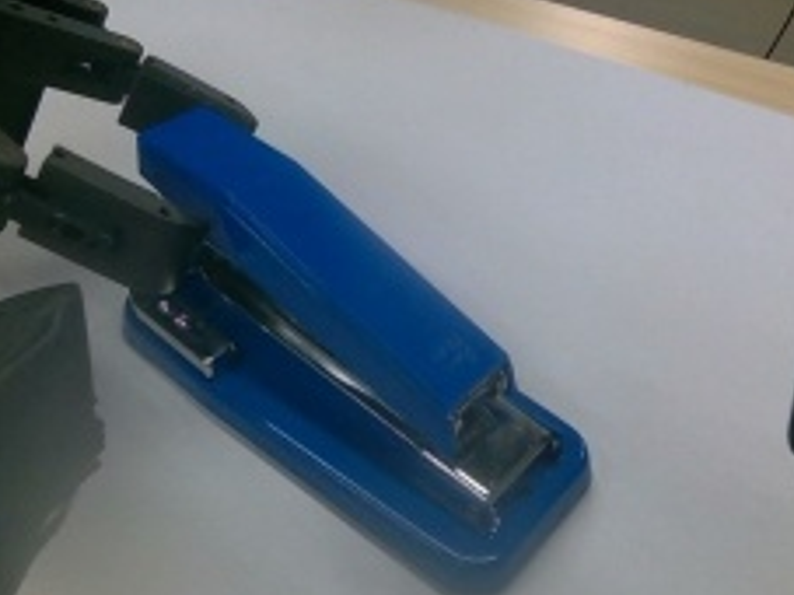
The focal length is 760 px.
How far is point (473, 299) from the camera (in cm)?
23.2
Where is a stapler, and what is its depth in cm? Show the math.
Position in the image: (309, 337)
Endpoints: (253, 438), (404, 264)
Size in pixels = √((404 - 253)² + (438 - 264)²) = 230 px
Real size ≈ 5.7 cm
Depth = focal length × real size / size in pixels = 760 × 5.7 / 230 = 18.8 cm
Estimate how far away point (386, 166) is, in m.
0.293
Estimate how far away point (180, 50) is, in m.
0.382
